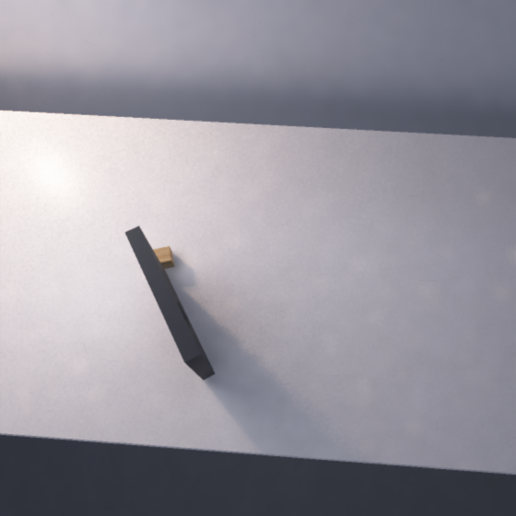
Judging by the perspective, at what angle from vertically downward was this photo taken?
24 deg

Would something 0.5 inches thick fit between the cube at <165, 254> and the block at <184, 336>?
Nope

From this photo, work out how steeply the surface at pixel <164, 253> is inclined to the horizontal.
1 deg

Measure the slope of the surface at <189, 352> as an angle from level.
1 deg

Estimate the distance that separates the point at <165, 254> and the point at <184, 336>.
9.0 inches

